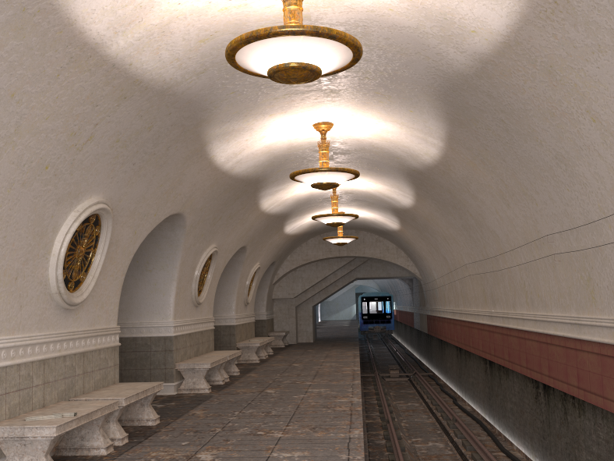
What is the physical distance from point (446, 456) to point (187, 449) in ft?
19.2

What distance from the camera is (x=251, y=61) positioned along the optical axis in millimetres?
5002

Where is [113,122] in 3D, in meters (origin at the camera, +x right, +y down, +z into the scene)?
(-1.85, -1.03, 6.63)

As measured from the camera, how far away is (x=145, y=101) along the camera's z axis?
267 inches

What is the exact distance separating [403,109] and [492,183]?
1.63 m

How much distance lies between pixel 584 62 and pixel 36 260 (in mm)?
5059

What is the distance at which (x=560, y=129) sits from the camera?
20.3 ft

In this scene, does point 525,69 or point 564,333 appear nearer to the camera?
point 525,69

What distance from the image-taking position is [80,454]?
687 centimetres

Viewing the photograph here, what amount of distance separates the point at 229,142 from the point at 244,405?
3802 millimetres

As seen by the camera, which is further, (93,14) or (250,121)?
(250,121)

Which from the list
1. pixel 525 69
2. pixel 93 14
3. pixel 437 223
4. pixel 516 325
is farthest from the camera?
pixel 437 223

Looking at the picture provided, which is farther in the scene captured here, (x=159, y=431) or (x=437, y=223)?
(x=437, y=223)

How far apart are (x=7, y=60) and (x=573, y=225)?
5544 millimetres

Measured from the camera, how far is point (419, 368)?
25.4m

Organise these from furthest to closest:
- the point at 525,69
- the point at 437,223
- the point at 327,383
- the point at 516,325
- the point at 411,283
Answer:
the point at 411,283 > the point at 437,223 > the point at 327,383 > the point at 516,325 > the point at 525,69

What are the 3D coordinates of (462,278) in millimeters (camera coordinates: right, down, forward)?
(3472, 1080, 15405)

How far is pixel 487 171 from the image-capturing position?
894 cm

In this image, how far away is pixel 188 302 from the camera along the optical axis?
12.7 meters

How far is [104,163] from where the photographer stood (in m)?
7.09

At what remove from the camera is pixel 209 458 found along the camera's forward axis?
6578 millimetres

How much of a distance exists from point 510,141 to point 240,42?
3.78m

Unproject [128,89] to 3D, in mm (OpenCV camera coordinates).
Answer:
(-1633, -1287, 6340)
